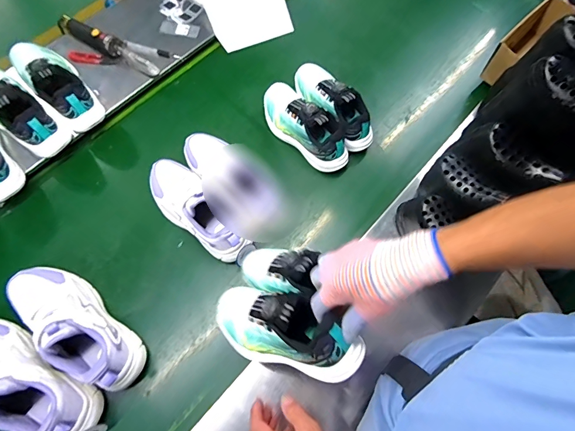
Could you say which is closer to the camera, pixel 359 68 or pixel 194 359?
pixel 194 359

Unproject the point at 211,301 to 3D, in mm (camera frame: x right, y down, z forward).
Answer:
(-137, 157, 668)

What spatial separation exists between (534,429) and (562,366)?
0.051 meters

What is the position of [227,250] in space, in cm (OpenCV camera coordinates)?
(-10.7, 6.3, 65.8)

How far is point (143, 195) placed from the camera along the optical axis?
2.475ft

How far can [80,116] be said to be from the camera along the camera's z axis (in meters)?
0.722

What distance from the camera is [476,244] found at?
1.149 feet

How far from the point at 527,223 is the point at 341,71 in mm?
641

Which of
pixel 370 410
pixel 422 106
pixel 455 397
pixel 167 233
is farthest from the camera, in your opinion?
pixel 422 106

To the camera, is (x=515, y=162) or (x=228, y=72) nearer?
(x=515, y=162)

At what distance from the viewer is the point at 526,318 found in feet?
1.185

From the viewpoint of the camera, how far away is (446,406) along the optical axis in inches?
12.96

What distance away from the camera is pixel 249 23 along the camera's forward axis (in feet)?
2.882

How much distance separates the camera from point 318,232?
2.357 feet

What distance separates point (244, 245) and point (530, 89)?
52.8 cm

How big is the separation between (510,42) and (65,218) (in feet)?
3.493

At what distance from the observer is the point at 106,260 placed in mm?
693

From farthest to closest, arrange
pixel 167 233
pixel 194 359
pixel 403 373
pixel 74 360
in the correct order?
pixel 167 233 > pixel 194 359 > pixel 74 360 > pixel 403 373

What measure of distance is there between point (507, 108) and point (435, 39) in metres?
0.414

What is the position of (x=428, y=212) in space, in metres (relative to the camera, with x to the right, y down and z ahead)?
(0.222, -0.004, 0.565)

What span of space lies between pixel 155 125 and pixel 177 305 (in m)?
0.401

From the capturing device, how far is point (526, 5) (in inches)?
38.91
